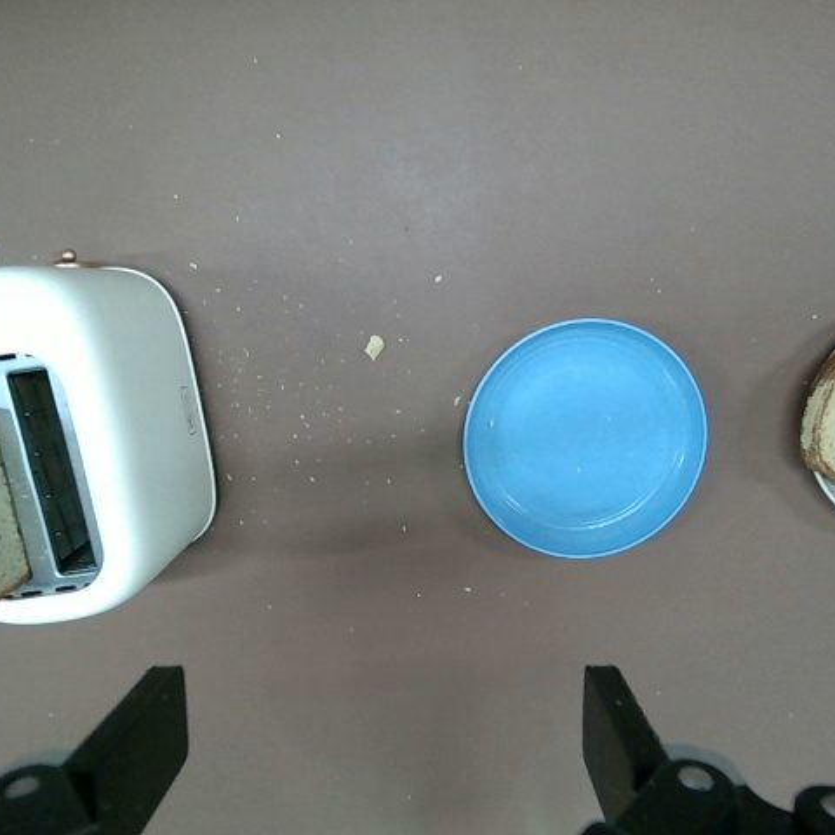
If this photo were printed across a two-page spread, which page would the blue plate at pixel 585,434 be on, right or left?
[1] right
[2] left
1
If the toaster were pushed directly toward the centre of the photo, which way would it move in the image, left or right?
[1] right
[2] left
1
